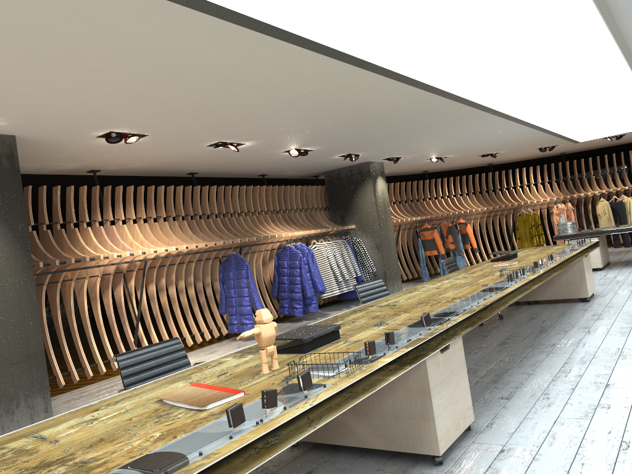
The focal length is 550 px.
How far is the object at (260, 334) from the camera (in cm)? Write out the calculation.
Opposite edges: (262, 308), (262, 374)
Actual span ≈ 31.4 cm
Apparent span = 374 - 308 = 66 px
Depth = focal length · actual span / apparent span = 550 · 31.4 / 66 = 261.7 cm
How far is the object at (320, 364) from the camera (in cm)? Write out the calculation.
Opposite edges: (287, 365), (361, 363)
Actual span ≈ 33.2 cm
Apparent span = √((361 - 287)² + (365 - 363)²) = 74 px
Depth = focal length · actual span / apparent span = 550 · 33.2 / 74 = 246.8 cm
